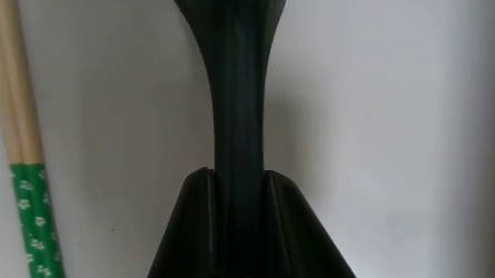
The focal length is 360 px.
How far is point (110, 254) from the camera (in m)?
0.177
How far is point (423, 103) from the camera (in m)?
0.165
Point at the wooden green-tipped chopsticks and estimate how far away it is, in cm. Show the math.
Location: (23, 158)
Opposite edges: (7, 161), (42, 155)
Span in pixels = sqrt((42 - 7)^2 + (161 - 155)^2) = 36 px
Real span ≈ 1.6 cm
Distance from the camera = focal length * real span / span in pixels = 360 * 1.6 / 36 = 16.0 cm
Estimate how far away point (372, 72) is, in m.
0.162
